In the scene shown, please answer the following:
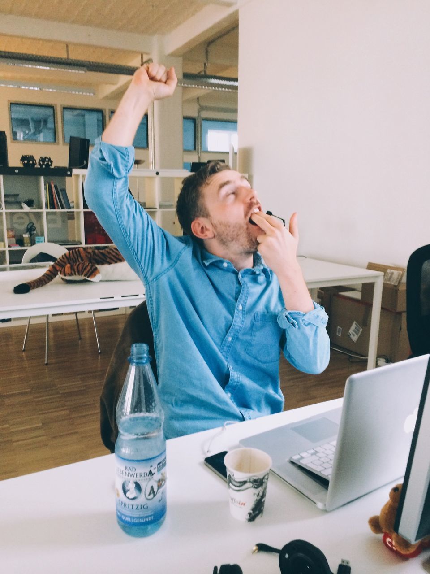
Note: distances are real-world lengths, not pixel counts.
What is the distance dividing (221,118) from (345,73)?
23.4 ft

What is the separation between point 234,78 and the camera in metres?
7.07

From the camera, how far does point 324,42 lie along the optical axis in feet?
12.8

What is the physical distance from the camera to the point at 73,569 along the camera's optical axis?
603mm

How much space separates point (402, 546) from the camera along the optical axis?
2.02 ft

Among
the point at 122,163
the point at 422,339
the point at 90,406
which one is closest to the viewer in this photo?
the point at 122,163

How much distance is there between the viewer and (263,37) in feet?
15.4

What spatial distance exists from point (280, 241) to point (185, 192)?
35 centimetres

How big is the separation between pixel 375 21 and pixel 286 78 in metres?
1.13

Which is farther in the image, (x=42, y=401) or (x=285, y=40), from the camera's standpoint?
(x=285, y=40)

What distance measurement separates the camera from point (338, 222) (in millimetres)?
3934

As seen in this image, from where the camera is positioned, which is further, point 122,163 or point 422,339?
point 422,339

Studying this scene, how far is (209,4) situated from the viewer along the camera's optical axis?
17.3 feet

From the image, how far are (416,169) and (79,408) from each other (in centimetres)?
270

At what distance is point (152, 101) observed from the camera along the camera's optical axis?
3.73 feet

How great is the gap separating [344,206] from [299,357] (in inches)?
119

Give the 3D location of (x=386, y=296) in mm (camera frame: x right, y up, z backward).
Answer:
(1238, -66, -3307)

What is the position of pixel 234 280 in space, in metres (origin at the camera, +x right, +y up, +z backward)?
(0.05, 0.02, -1.19)

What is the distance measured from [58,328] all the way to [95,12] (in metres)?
4.08

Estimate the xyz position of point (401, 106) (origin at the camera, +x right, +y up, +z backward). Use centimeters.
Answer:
(130, 126, -321)

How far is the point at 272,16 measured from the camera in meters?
4.50

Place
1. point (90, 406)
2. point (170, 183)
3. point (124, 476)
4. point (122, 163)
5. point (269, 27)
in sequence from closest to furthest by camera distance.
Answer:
point (124, 476), point (122, 163), point (90, 406), point (269, 27), point (170, 183)
